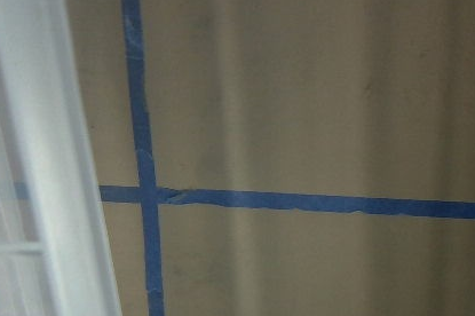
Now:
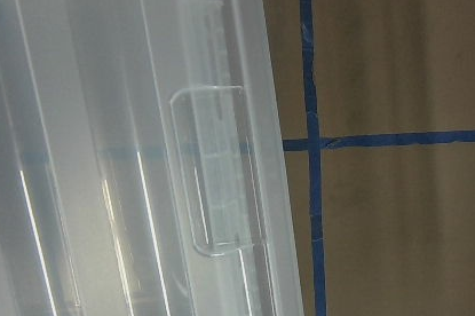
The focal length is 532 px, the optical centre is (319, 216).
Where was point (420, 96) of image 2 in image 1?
[307, 142]
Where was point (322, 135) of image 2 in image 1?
[160, 185]
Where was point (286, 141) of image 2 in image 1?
[107, 188]
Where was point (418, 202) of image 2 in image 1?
[299, 287]
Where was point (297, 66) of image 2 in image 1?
[119, 82]
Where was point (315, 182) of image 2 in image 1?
[152, 248]
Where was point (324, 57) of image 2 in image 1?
[160, 71]
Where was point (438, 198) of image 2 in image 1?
[329, 286]
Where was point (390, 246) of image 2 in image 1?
out of view
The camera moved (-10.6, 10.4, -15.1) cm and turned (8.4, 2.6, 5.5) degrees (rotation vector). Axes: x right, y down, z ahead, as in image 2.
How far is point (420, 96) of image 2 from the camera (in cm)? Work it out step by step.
In image 1: (307, 142)
Lens distortion: small
Without the rotation = (307, 142) rotated by (-8.4, -2.6, -5.5) degrees = (280, 223)
Parallax in x = 280 - 420 = -140 px
Pixels from centre = 280 - 319 = -39 px
Depth = (focal length * move right - pixels from centre * move ahead) / parallax = (532 * (-10.6) - (-39) * (-15.1)) / (-140) = (-5639.2 - 588.9) / (-140) = -6228.1 / (-140) = 44.5 cm
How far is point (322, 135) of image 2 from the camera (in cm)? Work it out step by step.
In image 1: (160, 185)
Lens distortion: small
Without the rotation = (160, 185) rotated by (-8.4, -2.6, -5.5) degrees = (134, 280)
Parallax in x = 134 - 322 = -188 px
Pixels from centre = 134 - 319 = -185 px
Depth = (focal length * move right - pixels from centre * move ahead) / parallax = (532 * (-10.6) - (-185) * (-15.1)) / (-188) = (-5639.2 - 2793.5) / (-188) = -8432.7 / (-188) = 44.9 cm
